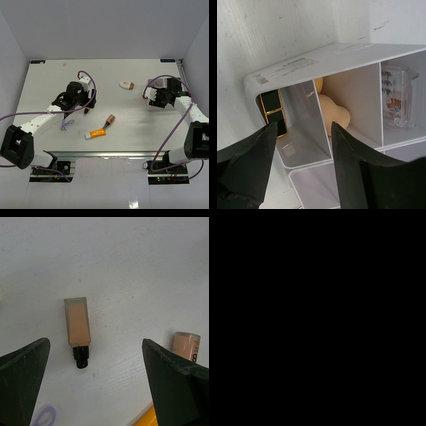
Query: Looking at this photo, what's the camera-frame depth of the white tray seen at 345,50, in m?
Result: 0.187
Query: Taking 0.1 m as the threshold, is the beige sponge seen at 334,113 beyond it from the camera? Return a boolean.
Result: True
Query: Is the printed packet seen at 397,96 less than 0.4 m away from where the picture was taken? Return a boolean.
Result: True
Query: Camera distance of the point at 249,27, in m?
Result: 0.179
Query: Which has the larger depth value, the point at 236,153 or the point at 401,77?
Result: point at 401,77
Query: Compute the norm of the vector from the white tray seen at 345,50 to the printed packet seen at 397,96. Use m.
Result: 0.072
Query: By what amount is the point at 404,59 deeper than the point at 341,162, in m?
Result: 0.050
